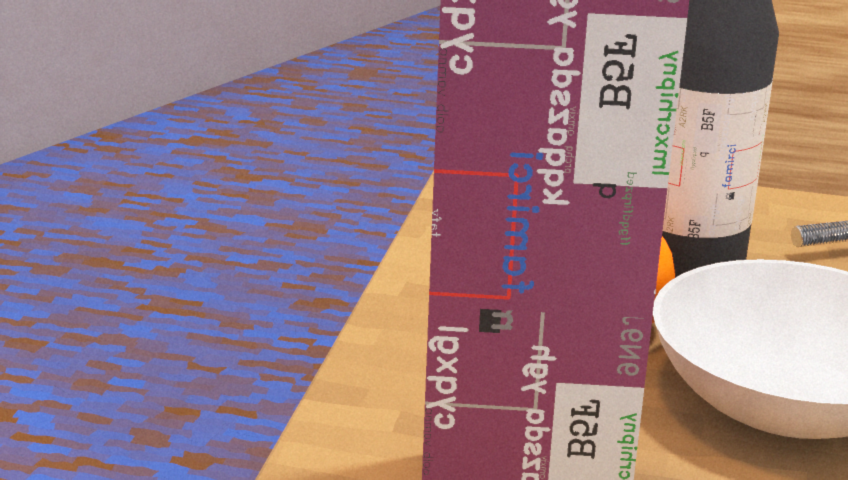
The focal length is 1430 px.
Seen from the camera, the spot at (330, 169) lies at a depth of 315 centimeters.
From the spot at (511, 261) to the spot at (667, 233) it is 25 centimeters.
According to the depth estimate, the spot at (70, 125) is 325 centimeters from the camera.
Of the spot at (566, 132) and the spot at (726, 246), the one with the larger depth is the spot at (726, 246).
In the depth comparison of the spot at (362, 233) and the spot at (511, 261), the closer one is the spot at (511, 261).
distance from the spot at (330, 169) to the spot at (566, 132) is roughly 271 centimeters
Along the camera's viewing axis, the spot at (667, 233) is 71 centimeters out.
